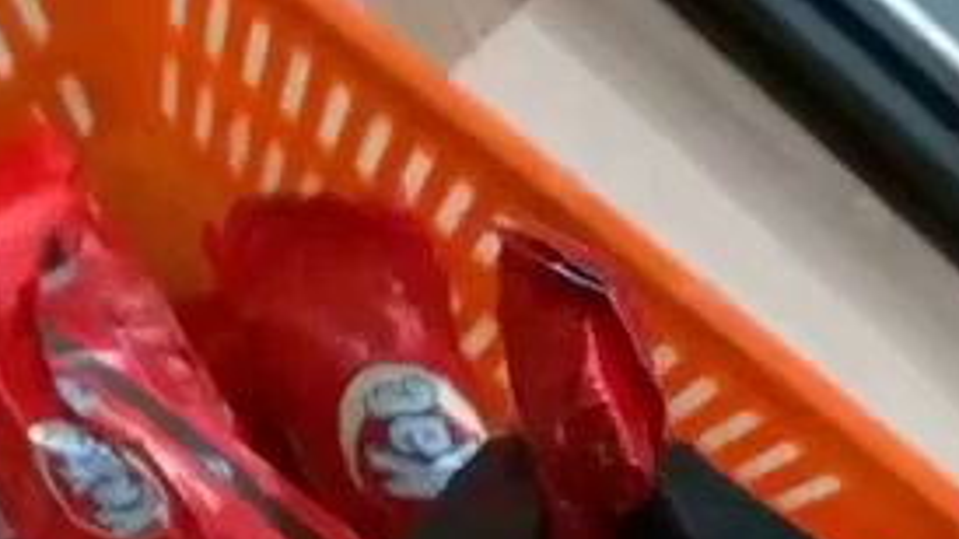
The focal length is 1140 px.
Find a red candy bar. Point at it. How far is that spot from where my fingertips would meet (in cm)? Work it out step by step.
Where the fingertips would meet: pixel (608, 507), depth ≈ 10.9 cm
Red candy bar: pixel (330, 271), depth ≈ 15.5 cm
Forward = object depth - fingertip depth = 15.5 - 10.9 = 4.6 cm
Right of the fingertips ≈ -3.3 cm
Down from the fingertips ≈ -2.4 cm
Straight-line distance = √(forward² + right² + down²) = √(4.6² + (-3.3)² + (-2.4)²) = 6.1 cm
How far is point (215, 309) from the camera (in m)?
0.164
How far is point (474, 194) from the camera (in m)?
0.157
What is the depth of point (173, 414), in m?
0.141
